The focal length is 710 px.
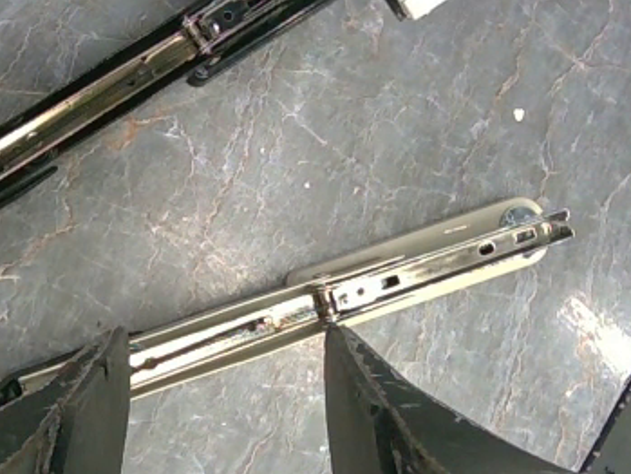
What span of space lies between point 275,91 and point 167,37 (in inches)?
2.60

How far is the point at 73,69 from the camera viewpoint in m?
0.295

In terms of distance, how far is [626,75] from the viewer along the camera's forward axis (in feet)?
1.449

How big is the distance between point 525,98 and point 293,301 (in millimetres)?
188

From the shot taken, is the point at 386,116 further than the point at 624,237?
No

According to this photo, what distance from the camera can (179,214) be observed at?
310 mm

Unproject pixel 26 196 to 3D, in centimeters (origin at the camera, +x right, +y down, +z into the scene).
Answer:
(-11.9, -1.7, 28.2)

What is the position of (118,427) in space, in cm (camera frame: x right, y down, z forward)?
(-3.7, 3.6, 12.8)

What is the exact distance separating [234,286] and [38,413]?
22.5cm

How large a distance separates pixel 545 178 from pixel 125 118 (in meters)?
0.232

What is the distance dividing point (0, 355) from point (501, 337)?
9.79 inches

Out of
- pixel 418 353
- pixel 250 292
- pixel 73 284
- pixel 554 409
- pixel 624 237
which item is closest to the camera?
pixel 73 284

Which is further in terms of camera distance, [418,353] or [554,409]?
[554,409]

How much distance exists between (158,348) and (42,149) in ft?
0.294

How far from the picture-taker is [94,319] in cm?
28.9

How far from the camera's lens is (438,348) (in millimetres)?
364

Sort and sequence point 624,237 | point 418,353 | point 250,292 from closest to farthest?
point 250,292
point 418,353
point 624,237

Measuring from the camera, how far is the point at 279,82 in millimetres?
339

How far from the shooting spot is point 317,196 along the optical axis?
34.2 centimetres

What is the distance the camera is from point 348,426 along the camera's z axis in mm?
118

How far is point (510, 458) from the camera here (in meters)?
0.083

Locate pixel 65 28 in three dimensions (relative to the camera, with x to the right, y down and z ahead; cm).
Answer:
(-10.7, -9.0, 29.6)

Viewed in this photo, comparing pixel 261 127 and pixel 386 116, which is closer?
pixel 261 127
